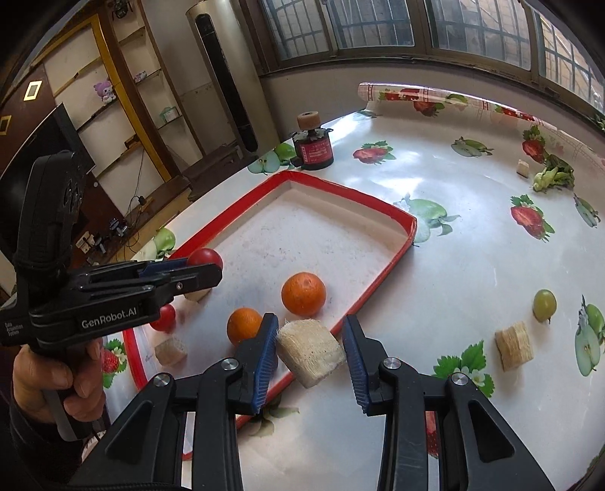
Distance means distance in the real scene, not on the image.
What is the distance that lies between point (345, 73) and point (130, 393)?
1703 mm

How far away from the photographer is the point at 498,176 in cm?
25.4

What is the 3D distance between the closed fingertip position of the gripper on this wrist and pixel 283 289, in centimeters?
6.4

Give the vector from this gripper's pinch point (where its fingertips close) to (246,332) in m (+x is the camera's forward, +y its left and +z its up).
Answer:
(0.039, 0.049, -0.019)

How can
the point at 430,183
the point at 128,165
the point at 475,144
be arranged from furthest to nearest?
the point at 128,165 > the point at 475,144 > the point at 430,183

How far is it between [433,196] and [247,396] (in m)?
0.287

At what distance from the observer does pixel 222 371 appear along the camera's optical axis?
0.072 metres

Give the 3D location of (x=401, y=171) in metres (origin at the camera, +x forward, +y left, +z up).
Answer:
(0.302, -0.134, 0.128)

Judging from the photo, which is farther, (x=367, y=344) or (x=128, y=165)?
(x=128, y=165)

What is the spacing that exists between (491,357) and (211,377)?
193 mm

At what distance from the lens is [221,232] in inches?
11.22

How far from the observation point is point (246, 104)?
1498 mm

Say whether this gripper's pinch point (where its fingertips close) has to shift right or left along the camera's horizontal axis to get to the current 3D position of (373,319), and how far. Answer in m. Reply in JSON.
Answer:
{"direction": "right", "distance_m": 0.052}

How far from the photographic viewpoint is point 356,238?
0.782ft

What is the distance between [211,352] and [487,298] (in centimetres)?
25.8

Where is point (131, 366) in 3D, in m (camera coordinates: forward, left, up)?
(0.163, 0.177, -0.106)

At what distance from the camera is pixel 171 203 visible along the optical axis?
149.4cm

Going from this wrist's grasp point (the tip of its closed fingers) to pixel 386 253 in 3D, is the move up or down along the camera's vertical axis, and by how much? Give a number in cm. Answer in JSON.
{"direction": "up", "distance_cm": 4.2}

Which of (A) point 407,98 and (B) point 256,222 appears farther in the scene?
(A) point 407,98

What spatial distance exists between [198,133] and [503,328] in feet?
7.333

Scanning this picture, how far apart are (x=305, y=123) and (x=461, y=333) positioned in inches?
12.75

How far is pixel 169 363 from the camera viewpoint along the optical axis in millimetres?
177

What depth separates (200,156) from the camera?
5.724ft

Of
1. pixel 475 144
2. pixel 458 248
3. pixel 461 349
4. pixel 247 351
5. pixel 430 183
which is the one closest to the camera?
pixel 247 351

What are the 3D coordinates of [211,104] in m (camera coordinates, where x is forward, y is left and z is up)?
(1.608, 0.876, 1.400)

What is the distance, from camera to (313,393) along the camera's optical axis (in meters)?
0.155

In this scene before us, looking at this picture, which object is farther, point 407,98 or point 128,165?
point 128,165
